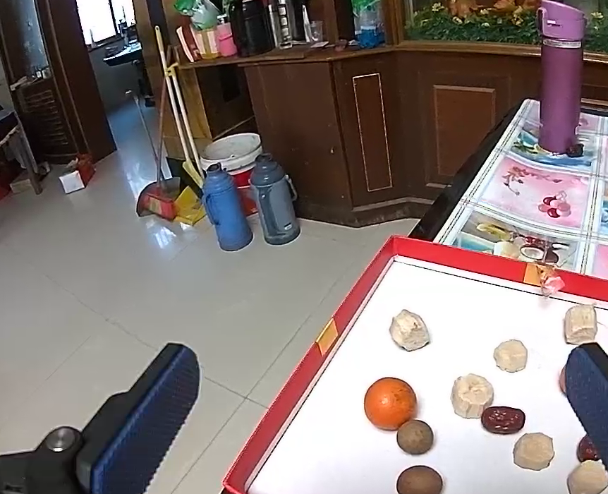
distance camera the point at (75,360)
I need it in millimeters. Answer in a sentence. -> From the viewpoint of this photo, the point at (75,360) is 1433 millimeters away.
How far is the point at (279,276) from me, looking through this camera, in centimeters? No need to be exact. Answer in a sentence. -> Looking through the camera, the point at (279,276) is about 162 centimeters away.
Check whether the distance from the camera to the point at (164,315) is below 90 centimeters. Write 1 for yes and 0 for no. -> 0
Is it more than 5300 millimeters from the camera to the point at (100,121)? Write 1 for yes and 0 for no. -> 0
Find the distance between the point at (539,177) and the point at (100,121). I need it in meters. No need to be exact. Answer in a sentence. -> The straight-line distance between the point at (539,177) and the point at (100,121) is 3.50 meters.
